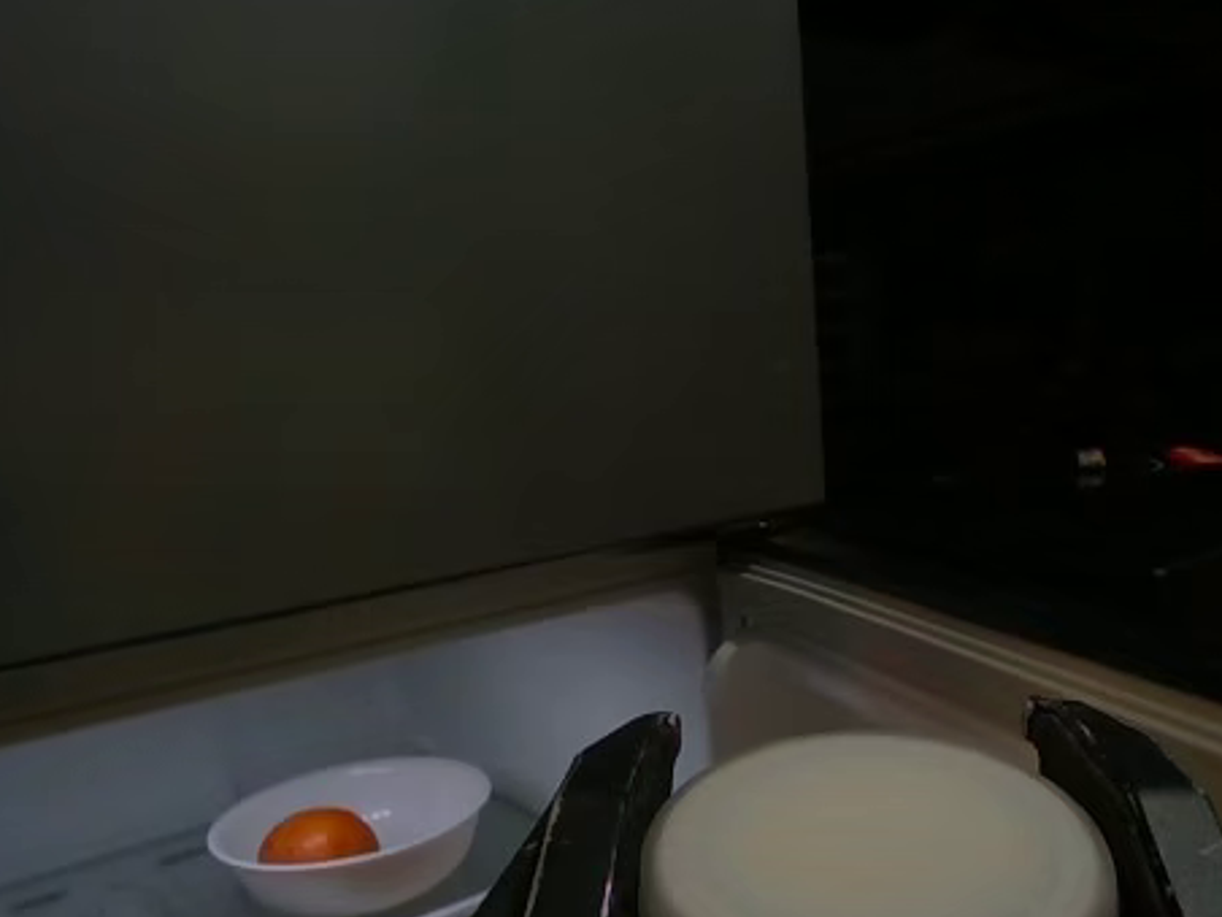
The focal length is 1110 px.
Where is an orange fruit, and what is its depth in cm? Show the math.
Location: (312, 834)
Opposite edges: (264, 841), (371, 828)
Apparent size = √((371 - 264)² + (841 - 828)²) = 108 px
Actual size ≈ 5.8 cm
Distance = focal length · actual size / apparent size = 1110 · 5.8 / 108 = 59.6 cm
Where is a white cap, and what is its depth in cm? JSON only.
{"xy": [877, 912], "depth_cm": 7.3}
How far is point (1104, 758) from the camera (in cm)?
8.9
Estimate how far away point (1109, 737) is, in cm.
9.3
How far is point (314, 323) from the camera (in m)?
0.404
